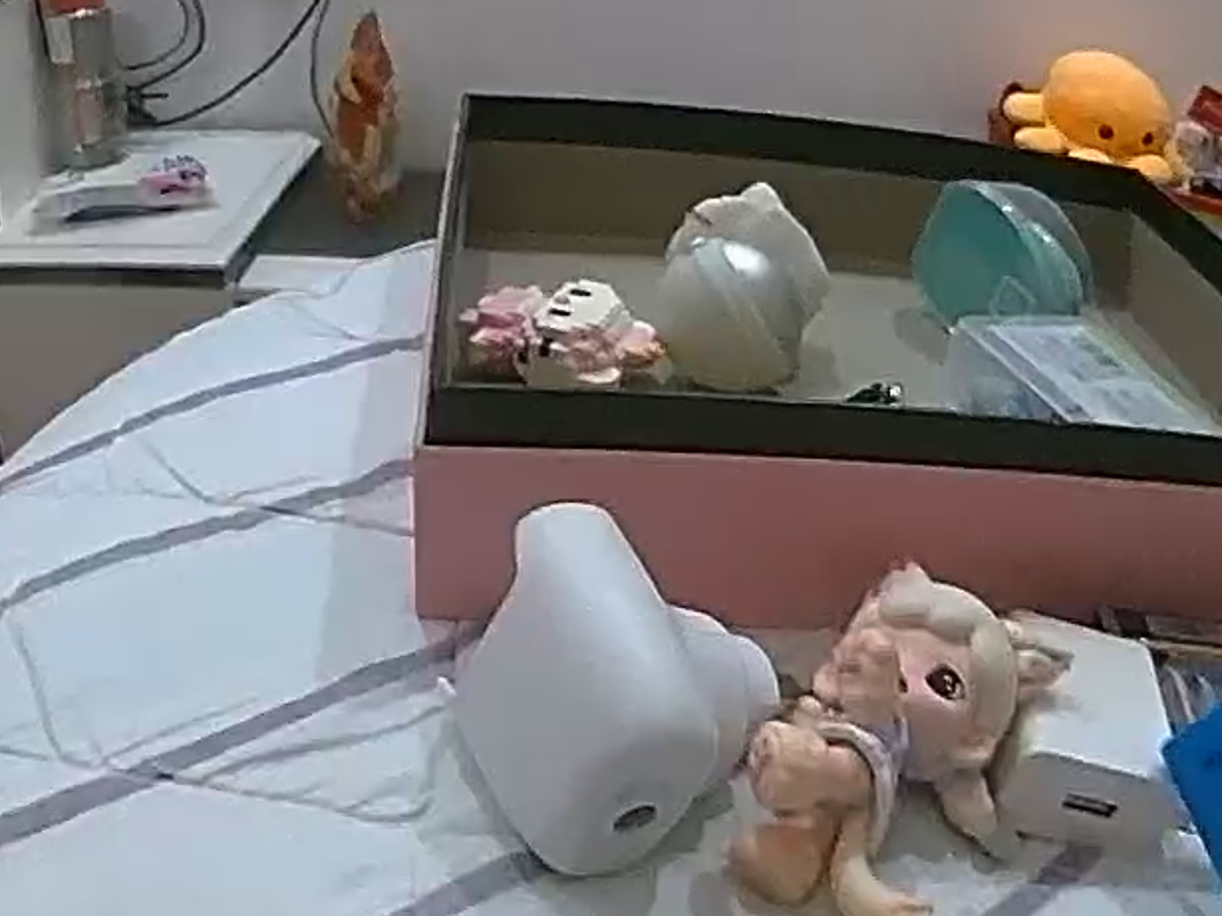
Would the white rounded gadget at (603, 708) go between two walls 4 inches apart? True or false?
true
Which is closer to the camera if you compare the doll at (913, 698) and the pink storage box?
the doll
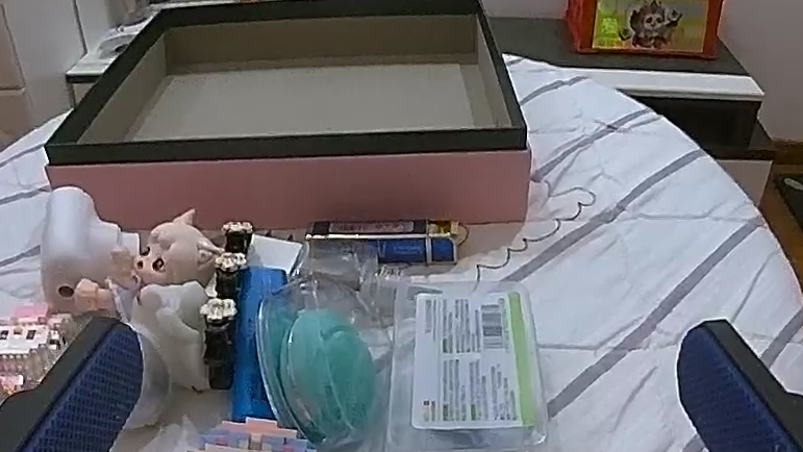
Would the printed label at (472, 363) go between two walls 0.78 inches apart? True or false?
false
